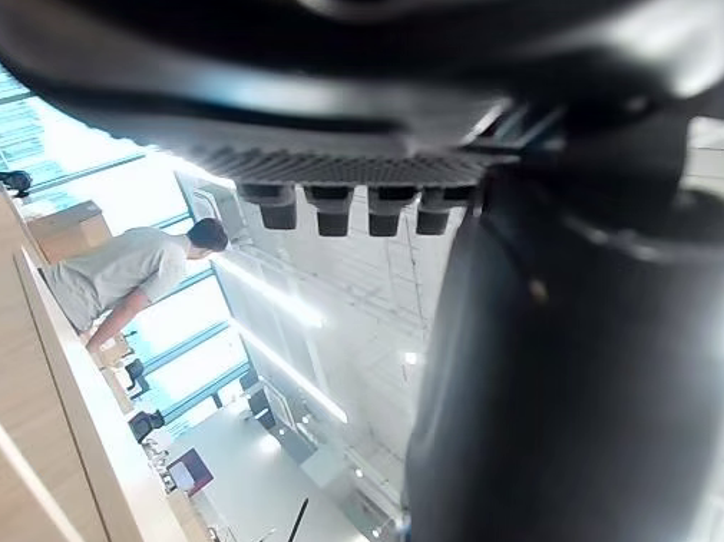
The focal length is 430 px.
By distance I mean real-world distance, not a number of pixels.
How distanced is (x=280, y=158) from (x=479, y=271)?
0.04 metres

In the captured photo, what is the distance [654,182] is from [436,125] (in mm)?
26

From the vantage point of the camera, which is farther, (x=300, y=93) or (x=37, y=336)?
(x=37, y=336)

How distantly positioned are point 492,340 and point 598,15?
0.04 meters

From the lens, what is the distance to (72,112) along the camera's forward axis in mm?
53

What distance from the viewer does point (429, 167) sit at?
0.07 m

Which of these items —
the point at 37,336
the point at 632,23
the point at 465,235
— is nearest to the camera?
the point at 632,23

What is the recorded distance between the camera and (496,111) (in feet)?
0.16

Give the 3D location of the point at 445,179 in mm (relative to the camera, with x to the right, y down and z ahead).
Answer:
(14, -16, 74)

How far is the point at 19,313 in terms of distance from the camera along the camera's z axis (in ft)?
1.98

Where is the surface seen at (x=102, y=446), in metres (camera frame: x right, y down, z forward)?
(-0.213, 0.144, 0.350)

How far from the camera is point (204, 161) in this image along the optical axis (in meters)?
0.07

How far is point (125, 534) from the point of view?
0.926ft

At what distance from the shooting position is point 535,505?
0.161ft

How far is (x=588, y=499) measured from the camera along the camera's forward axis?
47 millimetres

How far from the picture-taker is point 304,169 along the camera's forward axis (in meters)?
0.07

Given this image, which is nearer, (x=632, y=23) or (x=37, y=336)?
(x=632, y=23)

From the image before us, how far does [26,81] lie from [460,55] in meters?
0.05

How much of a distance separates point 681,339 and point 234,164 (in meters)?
0.06

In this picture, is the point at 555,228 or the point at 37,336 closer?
the point at 555,228

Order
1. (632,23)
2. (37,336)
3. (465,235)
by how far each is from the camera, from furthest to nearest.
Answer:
(37,336) → (465,235) → (632,23)

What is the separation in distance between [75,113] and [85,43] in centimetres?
1.4

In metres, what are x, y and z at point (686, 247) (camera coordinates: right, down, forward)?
(0.032, -0.002, 0.042)
